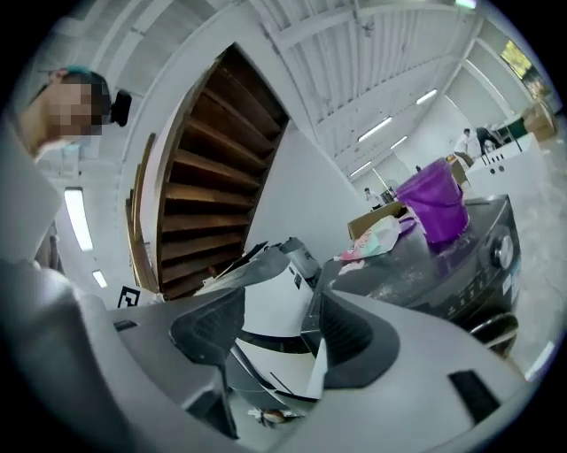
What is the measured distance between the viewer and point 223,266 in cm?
167.4

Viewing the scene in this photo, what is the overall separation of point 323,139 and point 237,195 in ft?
6.662

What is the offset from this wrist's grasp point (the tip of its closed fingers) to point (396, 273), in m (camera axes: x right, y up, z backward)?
(0.273, -0.063, -0.147)

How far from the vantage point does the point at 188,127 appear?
721 mm

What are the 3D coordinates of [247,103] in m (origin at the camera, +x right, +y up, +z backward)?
(-0.354, 1.183, -1.010)

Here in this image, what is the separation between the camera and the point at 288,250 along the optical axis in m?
1.201

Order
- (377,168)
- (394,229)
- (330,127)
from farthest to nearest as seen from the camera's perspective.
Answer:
(377,168), (330,127), (394,229)

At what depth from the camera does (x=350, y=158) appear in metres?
3.493

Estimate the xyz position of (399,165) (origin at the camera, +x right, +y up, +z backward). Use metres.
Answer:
(4.113, 2.155, -3.701)

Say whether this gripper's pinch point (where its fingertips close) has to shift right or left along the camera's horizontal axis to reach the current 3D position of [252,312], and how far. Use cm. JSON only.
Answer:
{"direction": "left", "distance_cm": 11.5}

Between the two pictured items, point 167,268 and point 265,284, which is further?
point 167,268

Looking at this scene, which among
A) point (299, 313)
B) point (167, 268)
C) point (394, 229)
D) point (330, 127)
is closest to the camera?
point (394, 229)

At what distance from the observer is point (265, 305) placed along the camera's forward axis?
47.4 centimetres

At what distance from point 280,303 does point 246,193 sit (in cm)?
150.3

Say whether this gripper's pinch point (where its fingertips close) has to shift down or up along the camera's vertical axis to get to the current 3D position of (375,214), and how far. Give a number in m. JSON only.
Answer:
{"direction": "up", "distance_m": 0.136}

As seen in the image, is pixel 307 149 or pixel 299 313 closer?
pixel 299 313

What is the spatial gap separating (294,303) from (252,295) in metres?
0.182

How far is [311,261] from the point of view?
136.5 centimetres

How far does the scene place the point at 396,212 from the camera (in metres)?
0.879

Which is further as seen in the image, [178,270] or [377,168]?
[377,168]

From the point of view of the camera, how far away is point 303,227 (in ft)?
5.367

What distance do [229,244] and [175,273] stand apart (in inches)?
28.99

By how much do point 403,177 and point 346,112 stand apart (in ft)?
11.902

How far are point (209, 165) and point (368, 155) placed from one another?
462.0cm

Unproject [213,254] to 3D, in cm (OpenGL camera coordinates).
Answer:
(-91.4, -38.3, -161.0)

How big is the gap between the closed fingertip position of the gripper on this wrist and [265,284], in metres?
0.442

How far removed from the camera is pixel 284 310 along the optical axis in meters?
0.480
